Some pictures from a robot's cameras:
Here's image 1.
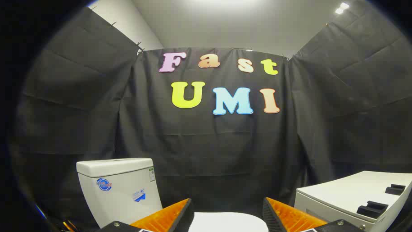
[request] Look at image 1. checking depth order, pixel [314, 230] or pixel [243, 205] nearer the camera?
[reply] pixel [314, 230]
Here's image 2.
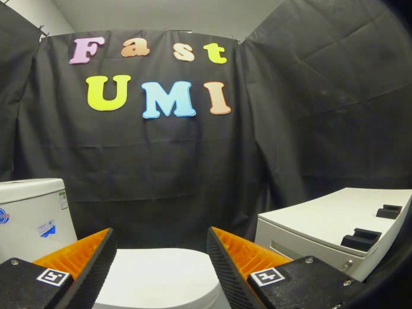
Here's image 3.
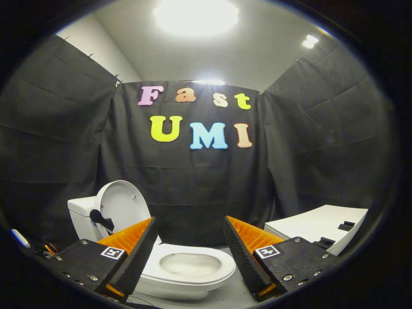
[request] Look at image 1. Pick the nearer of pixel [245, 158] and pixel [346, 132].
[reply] pixel [346, 132]
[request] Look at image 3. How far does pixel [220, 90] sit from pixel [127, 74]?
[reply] ~1229 millimetres
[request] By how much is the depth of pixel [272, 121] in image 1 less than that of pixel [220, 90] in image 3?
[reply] 214 millimetres
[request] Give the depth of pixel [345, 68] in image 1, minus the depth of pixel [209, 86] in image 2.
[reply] -611 millimetres
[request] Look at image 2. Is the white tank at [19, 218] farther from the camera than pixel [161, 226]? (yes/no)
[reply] no
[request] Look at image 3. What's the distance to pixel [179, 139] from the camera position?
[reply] ~1156 millimetres
